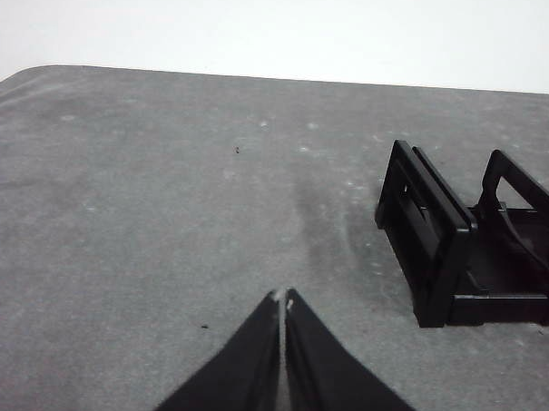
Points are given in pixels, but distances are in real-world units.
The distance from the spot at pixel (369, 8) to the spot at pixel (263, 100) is 23.0 centimetres.
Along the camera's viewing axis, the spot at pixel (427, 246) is 27.0 centimetres out.
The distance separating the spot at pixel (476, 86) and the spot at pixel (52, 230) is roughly 69.9 centimetres.
